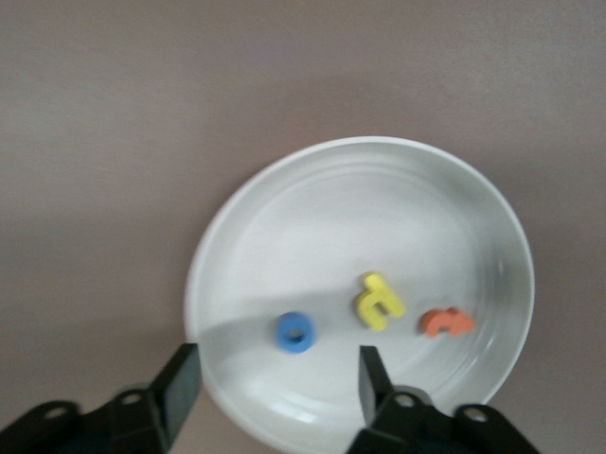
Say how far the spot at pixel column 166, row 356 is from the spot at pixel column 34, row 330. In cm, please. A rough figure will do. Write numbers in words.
Eight centimetres.

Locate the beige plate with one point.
column 283, row 218

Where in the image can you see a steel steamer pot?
Steel steamer pot not found.

